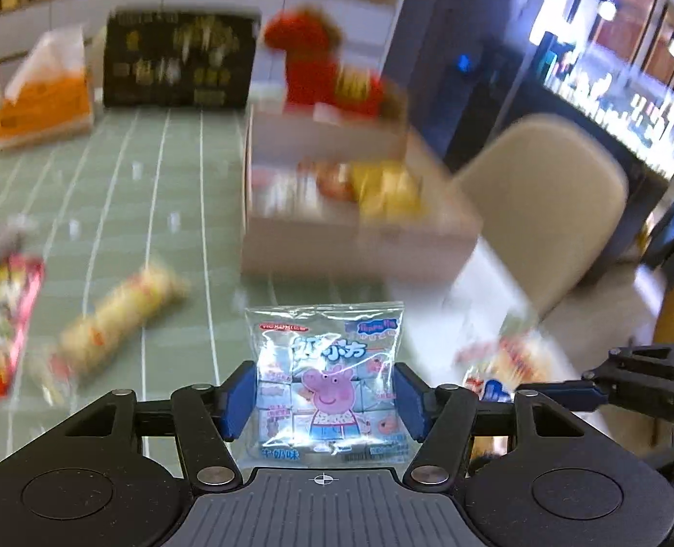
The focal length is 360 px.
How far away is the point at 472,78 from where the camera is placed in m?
1.794

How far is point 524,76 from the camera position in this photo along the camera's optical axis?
1.737 m

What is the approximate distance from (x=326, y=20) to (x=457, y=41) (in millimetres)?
2474

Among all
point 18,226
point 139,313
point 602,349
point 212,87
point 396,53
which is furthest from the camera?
point 396,53

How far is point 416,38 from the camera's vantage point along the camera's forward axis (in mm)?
2566

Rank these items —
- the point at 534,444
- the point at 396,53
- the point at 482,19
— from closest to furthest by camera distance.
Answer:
the point at 534,444 < the point at 482,19 < the point at 396,53

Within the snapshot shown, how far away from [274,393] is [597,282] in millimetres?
2573

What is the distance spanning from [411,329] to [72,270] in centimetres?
28.7

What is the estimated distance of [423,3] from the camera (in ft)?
7.741

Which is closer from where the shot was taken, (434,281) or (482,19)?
(434,281)

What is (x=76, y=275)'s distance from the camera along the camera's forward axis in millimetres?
239

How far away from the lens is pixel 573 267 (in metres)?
0.640

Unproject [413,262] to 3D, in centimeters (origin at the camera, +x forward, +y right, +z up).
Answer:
(30.7, 6.5, 1.0)

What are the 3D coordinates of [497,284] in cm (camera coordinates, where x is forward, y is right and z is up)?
(35.6, 16.8, -1.1)

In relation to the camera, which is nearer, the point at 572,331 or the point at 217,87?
the point at 217,87

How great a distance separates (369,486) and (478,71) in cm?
240.8

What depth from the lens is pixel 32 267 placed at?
0.733 ft

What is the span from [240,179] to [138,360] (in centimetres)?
23.3

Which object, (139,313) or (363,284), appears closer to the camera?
(139,313)

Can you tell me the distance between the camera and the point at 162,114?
1.485 ft

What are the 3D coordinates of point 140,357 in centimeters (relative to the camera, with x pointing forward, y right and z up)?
(21.4, -13.2, -5.6)

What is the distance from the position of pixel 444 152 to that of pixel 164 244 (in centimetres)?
214.7

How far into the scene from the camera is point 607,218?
0.584m
